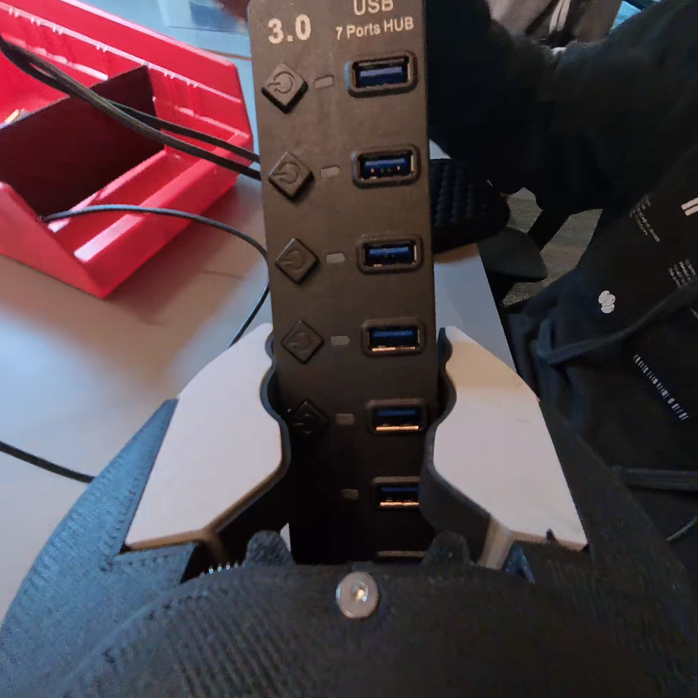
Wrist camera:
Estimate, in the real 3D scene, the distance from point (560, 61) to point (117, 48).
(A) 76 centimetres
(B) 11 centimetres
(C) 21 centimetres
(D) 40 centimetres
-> (D) 40 centimetres
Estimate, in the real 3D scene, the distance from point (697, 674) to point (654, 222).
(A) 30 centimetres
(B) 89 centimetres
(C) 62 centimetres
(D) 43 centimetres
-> (A) 30 centimetres
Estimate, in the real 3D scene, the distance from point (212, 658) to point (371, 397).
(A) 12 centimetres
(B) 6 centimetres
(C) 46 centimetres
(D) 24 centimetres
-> (B) 6 centimetres
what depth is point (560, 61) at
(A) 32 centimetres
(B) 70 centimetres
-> (A) 32 centimetres
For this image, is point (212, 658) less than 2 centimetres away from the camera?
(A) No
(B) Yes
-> (A) No
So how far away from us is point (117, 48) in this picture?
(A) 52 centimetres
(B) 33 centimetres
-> (B) 33 centimetres
